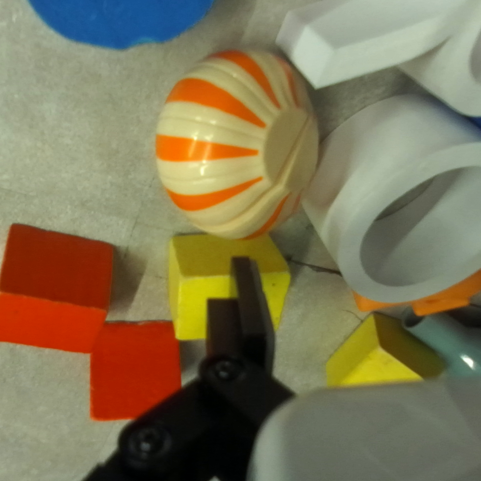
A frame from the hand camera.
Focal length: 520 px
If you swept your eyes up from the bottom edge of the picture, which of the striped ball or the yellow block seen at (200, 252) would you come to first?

The yellow block

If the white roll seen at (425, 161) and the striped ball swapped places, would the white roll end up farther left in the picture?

Yes

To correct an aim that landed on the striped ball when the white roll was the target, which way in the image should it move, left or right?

Right

